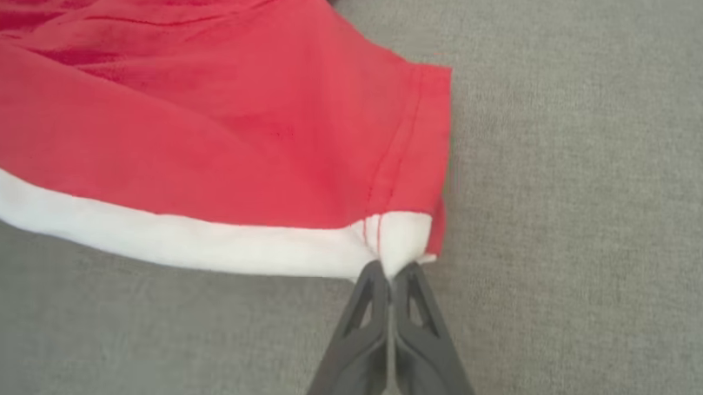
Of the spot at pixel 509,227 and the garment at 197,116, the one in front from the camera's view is the spot at pixel 509,227.
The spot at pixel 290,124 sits 23 cm from the camera.
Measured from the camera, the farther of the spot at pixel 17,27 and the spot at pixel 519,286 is the spot at pixel 17,27.
